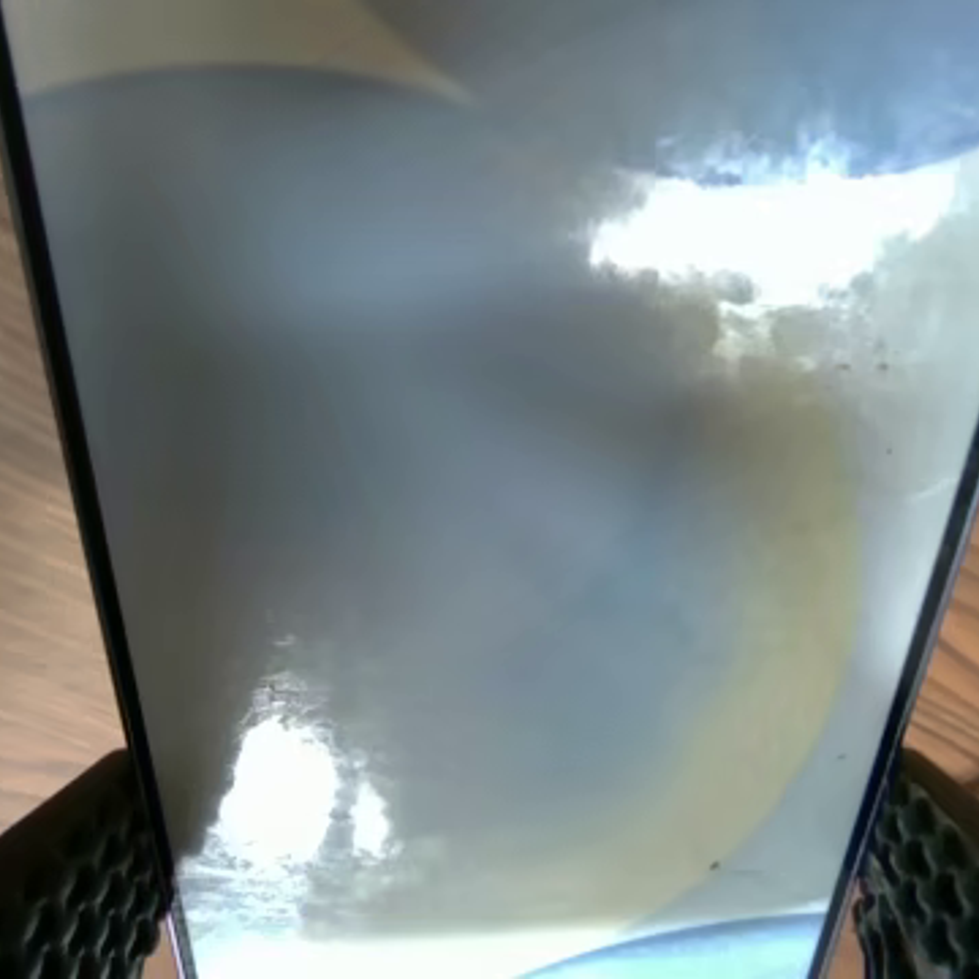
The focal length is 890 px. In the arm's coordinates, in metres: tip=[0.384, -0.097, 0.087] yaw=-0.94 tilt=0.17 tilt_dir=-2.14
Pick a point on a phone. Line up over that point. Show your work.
Phone: at (539, 286)
Spot straight below the gripper: (474, 803)
Offset right in the picture ≈ 0.005 m
Offset up in the picture ≈ 0.057 m
Picture right, in the arm's axes = (cos(yaw), sin(yaw)) = (cos(-0.94), sin(-0.94)) = (0.590, -0.808)
Picture up, in the arm's axes = (-sin(yaw), cos(yaw)) = (0.808, 0.590)
Move = offset right × picture right + offset up × picture up = 0.005 × (0.590, -0.808) + 0.057 × (0.808, 0.590) = (0.049, 0.030) m
New position = tip + move = (0.384, -0.097) + (0.049, 0.030) = (0.433, -0.067) m
Distance to move = √(0.049² + 0.030²) = 0.057 m
Lined up to begin with (within 0.02 m)? 0.057 ≥ 0.02, so no
